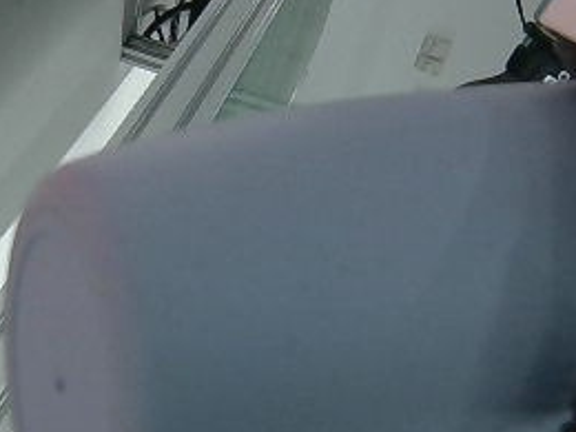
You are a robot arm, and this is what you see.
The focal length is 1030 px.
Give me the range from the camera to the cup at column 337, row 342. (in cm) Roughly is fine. 9cm.
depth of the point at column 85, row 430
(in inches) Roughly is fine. 4in.
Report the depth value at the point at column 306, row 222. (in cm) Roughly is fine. 10cm.
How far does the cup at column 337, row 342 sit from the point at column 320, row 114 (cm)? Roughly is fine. 3cm.
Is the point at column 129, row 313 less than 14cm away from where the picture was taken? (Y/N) Y.
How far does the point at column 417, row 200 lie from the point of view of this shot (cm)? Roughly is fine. 10cm.
